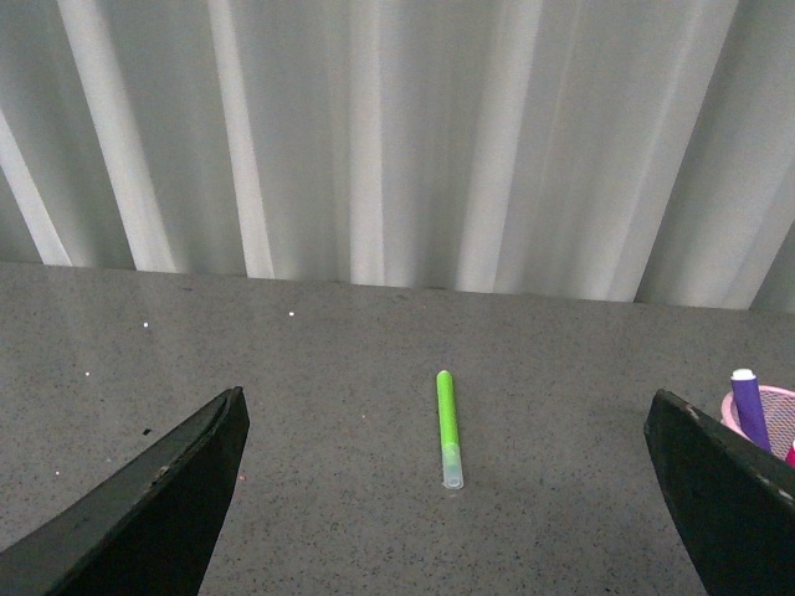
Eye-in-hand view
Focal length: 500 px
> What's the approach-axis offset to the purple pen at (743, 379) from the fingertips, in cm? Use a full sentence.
The approach depth from the fingertips to the purple pen at (743, 379) is about 20.4 centimetres.
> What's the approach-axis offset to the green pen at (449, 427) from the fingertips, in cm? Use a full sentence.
The approach depth from the fingertips to the green pen at (449, 427) is about 25.5 centimetres.
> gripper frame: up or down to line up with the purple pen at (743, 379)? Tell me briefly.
Move the gripper down.
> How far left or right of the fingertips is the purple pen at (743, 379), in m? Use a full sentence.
Taken left-right from the claw, the purple pen at (743, 379) is located 0.243 metres right.
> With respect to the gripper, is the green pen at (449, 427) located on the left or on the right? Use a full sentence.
The green pen at (449, 427) is positioned to the gripper's right.
